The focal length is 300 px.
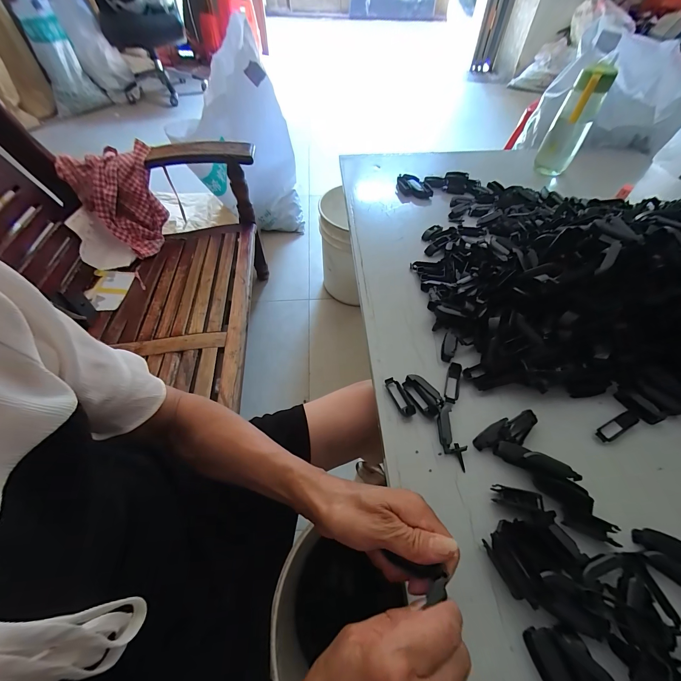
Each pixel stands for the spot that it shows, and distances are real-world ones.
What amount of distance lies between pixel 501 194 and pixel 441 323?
410 mm

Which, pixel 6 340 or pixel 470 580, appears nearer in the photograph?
pixel 6 340

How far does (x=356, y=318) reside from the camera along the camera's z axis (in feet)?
3.77

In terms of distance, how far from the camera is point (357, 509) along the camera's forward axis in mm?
227

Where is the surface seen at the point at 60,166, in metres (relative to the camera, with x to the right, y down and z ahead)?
(-0.784, -0.486, 0.853)

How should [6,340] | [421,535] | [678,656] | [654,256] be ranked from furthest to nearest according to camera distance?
1. [654,256]
2. [678,656]
3. [421,535]
4. [6,340]

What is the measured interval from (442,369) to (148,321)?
78.0 centimetres

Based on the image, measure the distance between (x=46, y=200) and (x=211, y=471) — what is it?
1.00 metres

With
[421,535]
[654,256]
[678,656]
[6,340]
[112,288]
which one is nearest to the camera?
[6,340]

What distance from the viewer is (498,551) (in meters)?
0.28

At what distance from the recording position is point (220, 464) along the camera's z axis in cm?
30.2

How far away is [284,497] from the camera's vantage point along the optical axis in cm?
26.7

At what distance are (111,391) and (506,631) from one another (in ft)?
1.28

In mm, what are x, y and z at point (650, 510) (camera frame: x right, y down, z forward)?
(321, 176, 316)

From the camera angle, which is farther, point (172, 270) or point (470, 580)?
point (172, 270)

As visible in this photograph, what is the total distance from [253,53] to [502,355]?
1.19 meters

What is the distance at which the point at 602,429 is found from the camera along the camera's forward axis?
36.2cm

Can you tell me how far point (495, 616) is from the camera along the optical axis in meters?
0.27

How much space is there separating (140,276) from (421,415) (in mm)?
964

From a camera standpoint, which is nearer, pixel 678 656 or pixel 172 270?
pixel 678 656

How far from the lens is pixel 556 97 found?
34.75 inches

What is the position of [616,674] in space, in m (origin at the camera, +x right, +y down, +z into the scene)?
(0.221, 0.268, 0.245)

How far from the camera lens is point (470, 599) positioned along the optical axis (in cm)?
27.7
